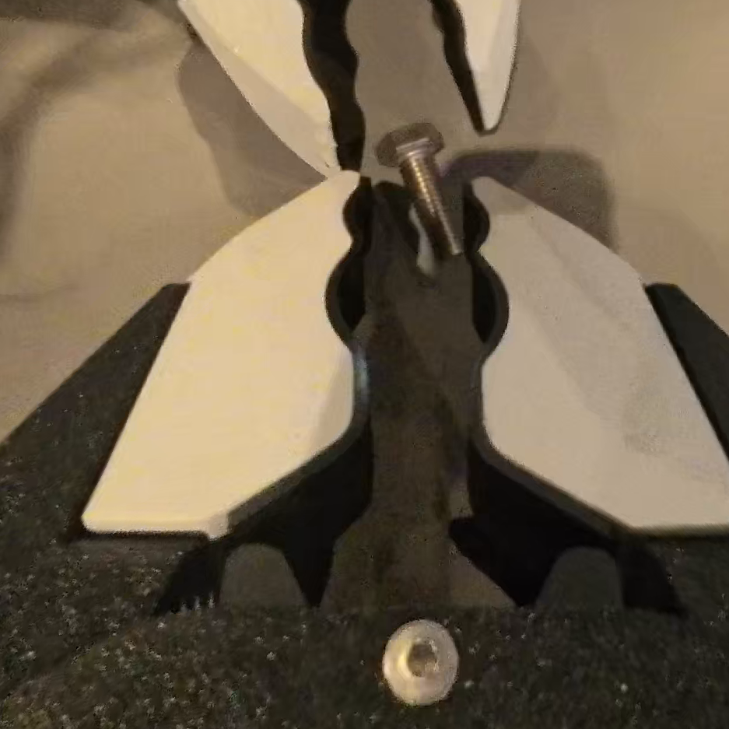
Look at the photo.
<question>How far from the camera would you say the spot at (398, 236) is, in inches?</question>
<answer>Somewhere near 6.6 in.</answer>
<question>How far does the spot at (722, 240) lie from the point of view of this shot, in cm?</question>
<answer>It's roughly 16.3 cm from the lens.</answer>
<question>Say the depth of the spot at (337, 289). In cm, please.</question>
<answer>9.5 cm or so.</answer>
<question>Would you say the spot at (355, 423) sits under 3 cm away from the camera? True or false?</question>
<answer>false</answer>
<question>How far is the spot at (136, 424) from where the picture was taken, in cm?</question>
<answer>It's 7.8 cm away.</answer>
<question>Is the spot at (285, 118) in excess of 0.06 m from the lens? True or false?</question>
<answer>true</answer>
